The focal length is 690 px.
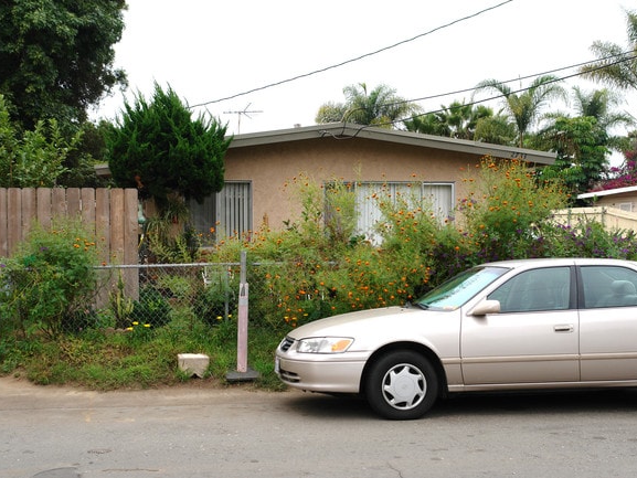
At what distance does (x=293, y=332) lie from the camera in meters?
6.96

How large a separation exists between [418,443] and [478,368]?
3.50ft

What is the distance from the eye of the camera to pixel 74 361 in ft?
26.1

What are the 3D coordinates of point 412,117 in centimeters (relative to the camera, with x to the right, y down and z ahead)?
(398, -516, 2950)

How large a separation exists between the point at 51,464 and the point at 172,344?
10.7ft

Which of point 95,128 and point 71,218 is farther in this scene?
point 95,128

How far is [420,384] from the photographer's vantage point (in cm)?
628

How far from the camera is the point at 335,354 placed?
6.25m

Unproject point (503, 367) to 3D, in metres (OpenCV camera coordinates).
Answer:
(1.68, 1.16, 6.30)

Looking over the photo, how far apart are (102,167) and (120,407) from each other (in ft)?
23.1

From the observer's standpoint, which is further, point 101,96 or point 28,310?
point 101,96

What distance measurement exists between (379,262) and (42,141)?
6.56 metres

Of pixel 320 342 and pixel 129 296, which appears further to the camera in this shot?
pixel 129 296

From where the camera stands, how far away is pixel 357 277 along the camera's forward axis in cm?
821

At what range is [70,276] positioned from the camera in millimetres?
8097

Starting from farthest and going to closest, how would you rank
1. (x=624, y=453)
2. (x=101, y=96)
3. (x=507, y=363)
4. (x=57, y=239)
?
(x=101, y=96)
(x=57, y=239)
(x=507, y=363)
(x=624, y=453)

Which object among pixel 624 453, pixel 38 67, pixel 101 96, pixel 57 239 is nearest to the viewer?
pixel 624 453

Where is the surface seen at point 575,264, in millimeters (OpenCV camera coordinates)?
(2512, 248, 6796)

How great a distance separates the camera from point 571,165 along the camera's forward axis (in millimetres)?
29327

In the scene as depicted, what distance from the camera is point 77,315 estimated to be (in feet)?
27.9

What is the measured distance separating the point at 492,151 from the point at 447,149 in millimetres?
873

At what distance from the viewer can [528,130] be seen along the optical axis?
101 feet

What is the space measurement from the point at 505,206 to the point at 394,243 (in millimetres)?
1503
